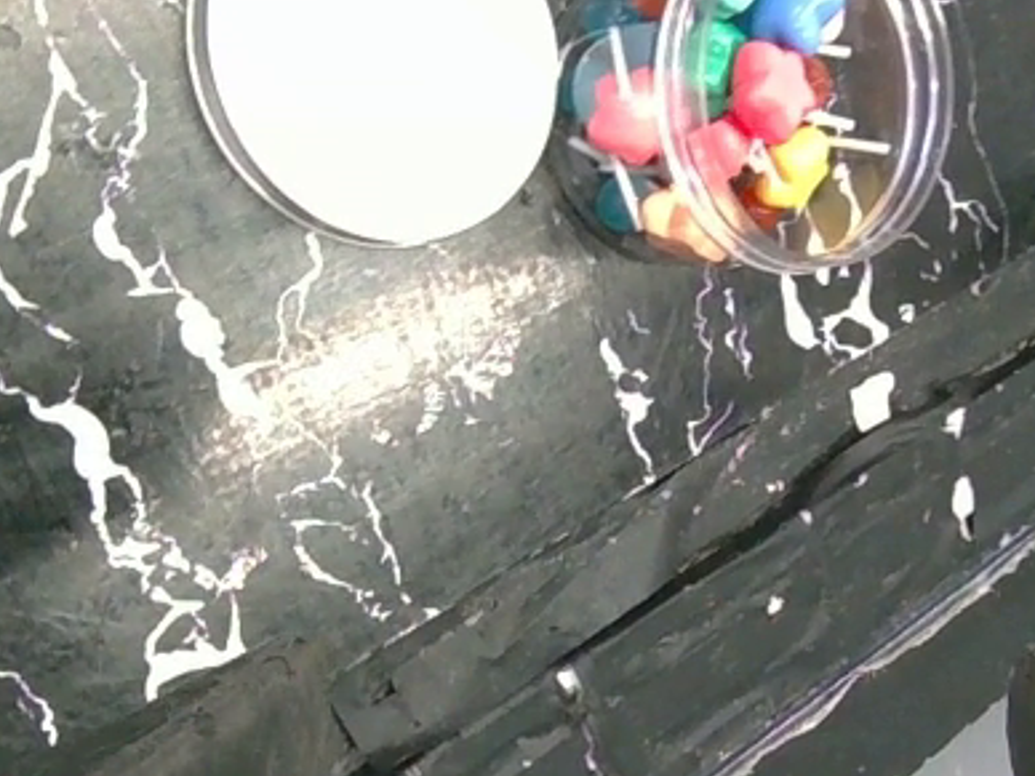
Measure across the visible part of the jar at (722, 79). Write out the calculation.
True size ≈ 9.7 cm
Opposite edges: (564, 64), (950, 101)
Size in pixels = √((950 − 564)² + (101 − 64)²) = 388 px
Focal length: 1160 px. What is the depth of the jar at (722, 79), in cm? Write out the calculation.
Distance = focal length × true size ÷ size in pixels = 1160 × 9.7 ÷ 388 = 29.0 cm
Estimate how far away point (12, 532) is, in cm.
24.2
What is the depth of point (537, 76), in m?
0.277
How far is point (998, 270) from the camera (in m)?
0.408
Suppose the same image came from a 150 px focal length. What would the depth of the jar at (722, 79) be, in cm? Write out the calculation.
Distance = focal length × true size ÷ size in pixels = 150 × 9.7 ÷ 388 = 3.8 cm
